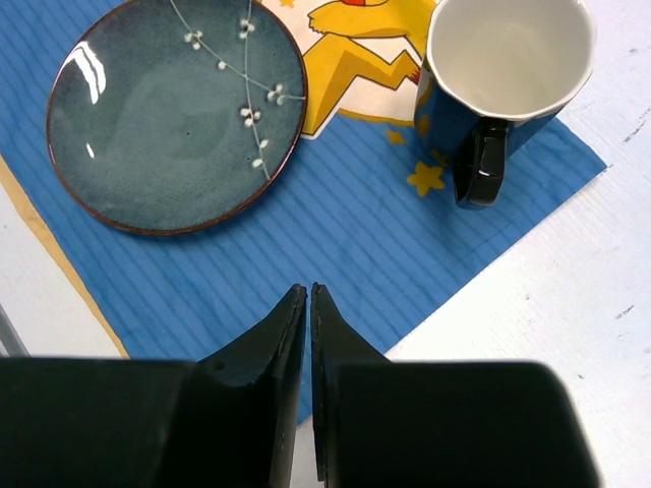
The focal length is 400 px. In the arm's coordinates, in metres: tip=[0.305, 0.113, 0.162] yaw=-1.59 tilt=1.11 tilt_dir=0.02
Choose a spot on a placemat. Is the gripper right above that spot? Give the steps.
Placemat: pixel (360, 218)
Going straight down, the gripper lands at: (333, 315)
Gap right in the image: about 0.021 m
Gap up in the image: about 0.073 m
Image right, in the arm's axes = (cos(yaw), sin(yaw)) = (cos(-1.59), sin(-1.59)) = (-0.019, -1.000)
Image up, in the arm's axes = (-sin(yaw), cos(yaw)) = (1.000, -0.019)
Move = gap right * image right + gap up * image up = 0.021 * (-0.019, -1.000) + 0.073 * (1.000, -0.019) = (0.073, -0.022) m
New position = tip + move = (0.305, 0.113) + (0.073, -0.022) = (0.378, 0.091) m
Distance to move = sqrt(0.073^2 + (-0.022)^2) = 0.076 m
Lined up (within 0.02 m)? 0.076 >= 0.02, so no
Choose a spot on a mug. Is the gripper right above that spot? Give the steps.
Mug: pixel (507, 61)
Going straight down, the gripper lands at: (333, 315)
Gap right in the image: about 0.099 m
Gap up in the image: about 0.128 m
Image right, in the arm's axes = (cos(yaw), sin(yaw)) = (cos(-1.59), sin(-1.59)) = (-0.019, -1.000)
Image up, in the arm's axes = (-sin(yaw), cos(yaw)) = (1.000, -0.019)
Move = gap right * image right + gap up * image up = 0.099 * (-0.019, -1.000) + 0.128 * (1.000, -0.019) = (0.126, -0.101) m
New position = tip + move = (0.305, 0.113) + (0.126, -0.101) = (0.431, 0.012) m
Distance to move = sqrt(0.126^2 + (-0.101)^2) = 0.161 m
Lined up (within 0.02 m)? 0.161 >= 0.02, so no
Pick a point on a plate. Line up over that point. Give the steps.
Plate: pixel (177, 106)
Going straight down, the gripper lands at: (333, 315)
Gap right in the image: about -0.130 m
Gap up in the image: about 0.171 m
Image right, in the arm's axes = (cos(yaw), sin(yaw)) = (cos(-1.59), sin(-1.59)) = (-0.019, -1.000)
Image up, in the arm's axes = (-sin(yaw), cos(yaw)) = (1.000, -0.019)
Move = gap right * image right + gap up * image up = -0.130 * (-0.019, -1.000) + 0.171 * (1.000, -0.019) = (0.173, 0.127) m
New position = tip + move = (0.305, 0.113) + (0.173, 0.127) = (0.478, 0.240) m
Distance to move = sqrt(0.173^2 + 0.127^2) = 0.215 m
Lined up before the move (within 0.02 m)? 0.215 >= 0.02, so no
